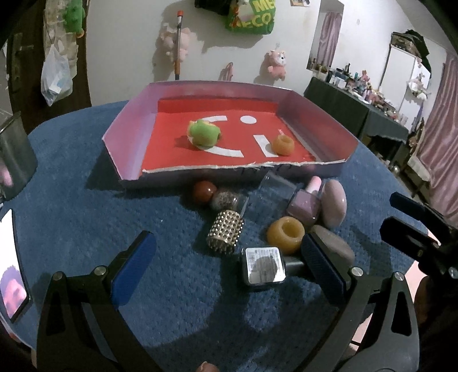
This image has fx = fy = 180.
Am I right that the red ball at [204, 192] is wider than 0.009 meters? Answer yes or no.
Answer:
Yes
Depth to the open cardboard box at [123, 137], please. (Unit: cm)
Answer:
17.0
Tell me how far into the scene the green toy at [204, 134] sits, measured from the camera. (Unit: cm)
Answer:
22.9
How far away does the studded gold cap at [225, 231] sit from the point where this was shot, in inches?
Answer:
5.3
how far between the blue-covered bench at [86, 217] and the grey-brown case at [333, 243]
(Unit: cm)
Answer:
24.8
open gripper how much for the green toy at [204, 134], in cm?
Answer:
4.5
